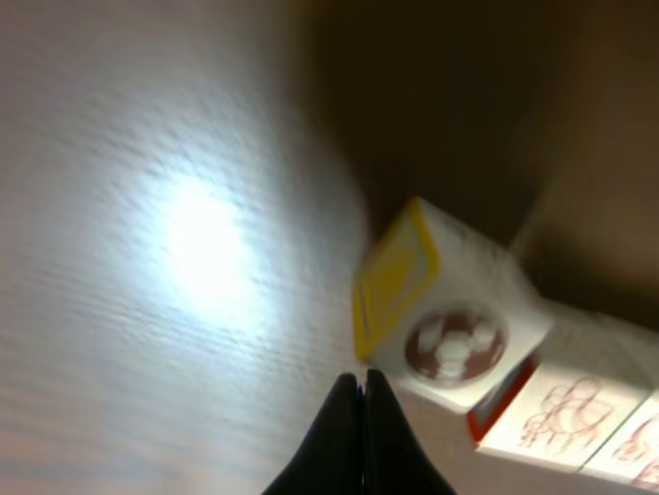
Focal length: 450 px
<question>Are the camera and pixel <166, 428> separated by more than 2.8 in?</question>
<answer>Yes</answer>
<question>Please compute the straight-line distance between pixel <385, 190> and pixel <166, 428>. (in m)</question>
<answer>They're about 0.105 m apart.</answer>
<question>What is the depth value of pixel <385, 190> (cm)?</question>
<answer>About 11.0 cm from the camera.</answer>
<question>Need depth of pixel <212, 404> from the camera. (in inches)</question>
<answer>Depth: 5.6 in.</answer>
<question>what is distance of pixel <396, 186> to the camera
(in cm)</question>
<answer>The camera is 11.0 cm from pixel <396, 186>.</answer>
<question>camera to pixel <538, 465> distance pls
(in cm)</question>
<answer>Close to 15.8 cm.</answer>
